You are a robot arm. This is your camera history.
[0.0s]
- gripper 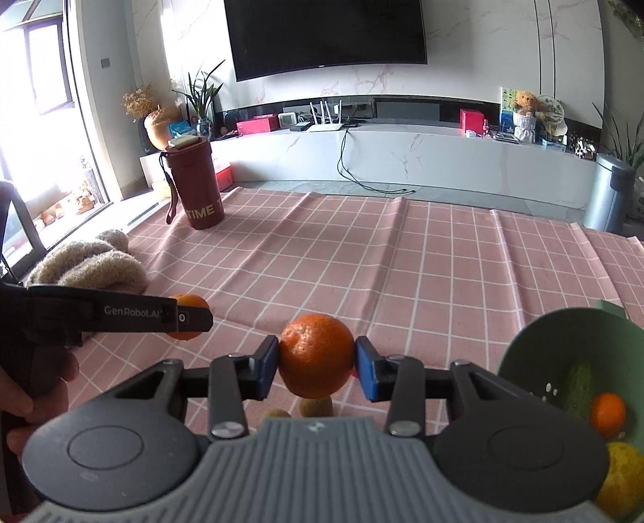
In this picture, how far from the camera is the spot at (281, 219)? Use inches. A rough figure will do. 19 inches
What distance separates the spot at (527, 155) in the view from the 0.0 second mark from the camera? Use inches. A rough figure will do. 47 inches
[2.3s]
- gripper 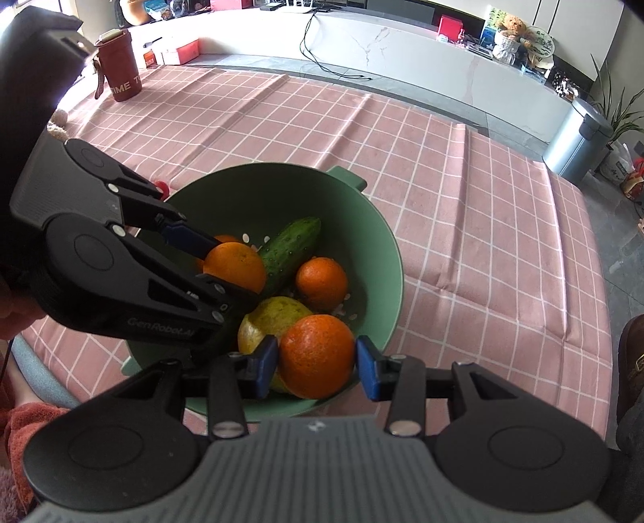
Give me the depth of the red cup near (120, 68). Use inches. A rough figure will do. 16 inches
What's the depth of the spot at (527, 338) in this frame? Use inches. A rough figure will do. 10 inches
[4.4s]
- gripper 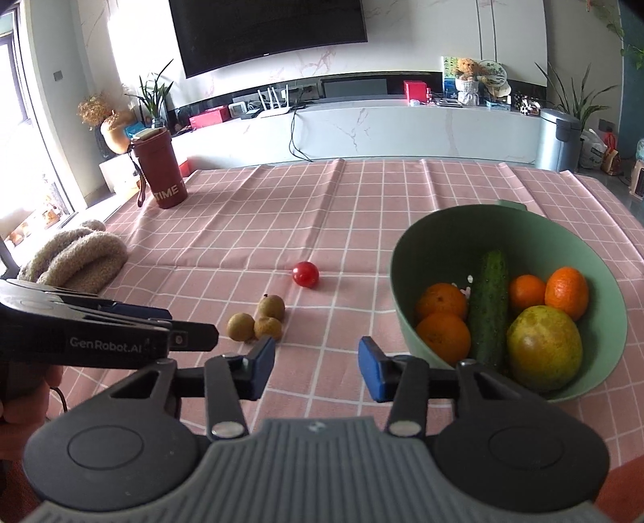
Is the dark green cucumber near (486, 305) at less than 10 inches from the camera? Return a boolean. True
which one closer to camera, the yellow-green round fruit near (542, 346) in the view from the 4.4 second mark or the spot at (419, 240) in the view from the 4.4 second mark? The yellow-green round fruit near (542, 346) in the view from the 4.4 second mark
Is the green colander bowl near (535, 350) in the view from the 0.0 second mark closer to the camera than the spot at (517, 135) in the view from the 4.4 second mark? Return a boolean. True
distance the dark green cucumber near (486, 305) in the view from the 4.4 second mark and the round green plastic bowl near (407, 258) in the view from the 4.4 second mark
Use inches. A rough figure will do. 3 inches
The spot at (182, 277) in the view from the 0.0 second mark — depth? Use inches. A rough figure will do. 15 inches
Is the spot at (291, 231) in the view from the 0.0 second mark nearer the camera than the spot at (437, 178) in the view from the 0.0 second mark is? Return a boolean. True
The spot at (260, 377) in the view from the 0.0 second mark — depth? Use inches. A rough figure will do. 4 inches
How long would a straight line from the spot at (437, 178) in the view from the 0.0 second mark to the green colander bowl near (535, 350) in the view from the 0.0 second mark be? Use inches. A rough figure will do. 59 inches
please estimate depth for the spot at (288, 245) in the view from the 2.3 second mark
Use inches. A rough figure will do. 9 inches
